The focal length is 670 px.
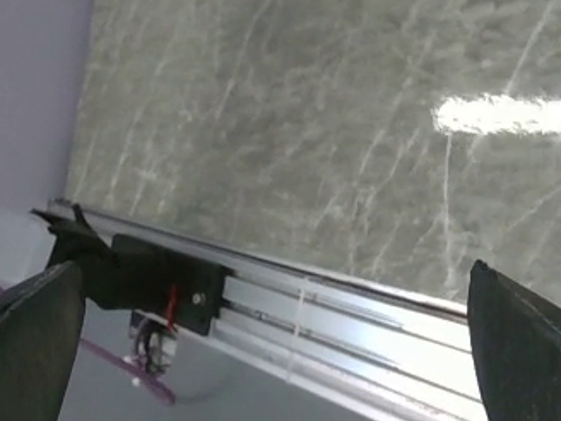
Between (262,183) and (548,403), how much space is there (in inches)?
20.84

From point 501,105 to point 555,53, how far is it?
0.155 feet

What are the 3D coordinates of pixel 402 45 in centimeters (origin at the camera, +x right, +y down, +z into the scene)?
(9.6, -12.9, 52.0)

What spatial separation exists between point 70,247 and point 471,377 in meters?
0.36

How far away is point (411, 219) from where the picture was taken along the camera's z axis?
0.50 m

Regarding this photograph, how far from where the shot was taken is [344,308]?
53.5cm

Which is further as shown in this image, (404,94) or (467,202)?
(404,94)

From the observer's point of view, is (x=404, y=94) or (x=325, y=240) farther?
(x=325, y=240)

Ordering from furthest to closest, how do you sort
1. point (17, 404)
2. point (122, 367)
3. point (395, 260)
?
point (122, 367) > point (395, 260) > point (17, 404)

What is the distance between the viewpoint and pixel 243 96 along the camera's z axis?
25.73 inches

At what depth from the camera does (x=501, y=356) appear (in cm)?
12.1

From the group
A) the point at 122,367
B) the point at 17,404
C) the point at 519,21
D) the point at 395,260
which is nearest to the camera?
the point at 17,404

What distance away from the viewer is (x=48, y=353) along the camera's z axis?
13.0cm

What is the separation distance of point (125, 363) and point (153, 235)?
0.459 feet

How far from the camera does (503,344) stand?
12.0cm

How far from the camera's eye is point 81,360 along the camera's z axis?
830 mm

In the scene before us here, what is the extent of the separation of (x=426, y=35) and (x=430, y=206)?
0.13 meters

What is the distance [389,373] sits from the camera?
49.8 centimetres

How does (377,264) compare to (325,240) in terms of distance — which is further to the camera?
(325,240)

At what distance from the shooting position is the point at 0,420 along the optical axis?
0.11 metres

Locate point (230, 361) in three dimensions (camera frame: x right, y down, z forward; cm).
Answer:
(-4.7, 14.0, 62.8)

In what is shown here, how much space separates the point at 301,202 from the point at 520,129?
207 millimetres

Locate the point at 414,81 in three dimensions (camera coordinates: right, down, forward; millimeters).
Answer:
(103, -99, 508)
